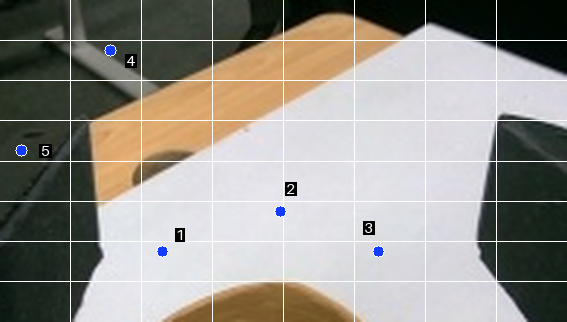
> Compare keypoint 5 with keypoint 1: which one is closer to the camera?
Keypoint 5.
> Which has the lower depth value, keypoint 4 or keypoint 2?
Keypoint 2.
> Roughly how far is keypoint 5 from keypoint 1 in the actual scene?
21.6 cm.
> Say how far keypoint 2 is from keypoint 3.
5.6 cm.
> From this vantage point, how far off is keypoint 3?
31.0 cm.
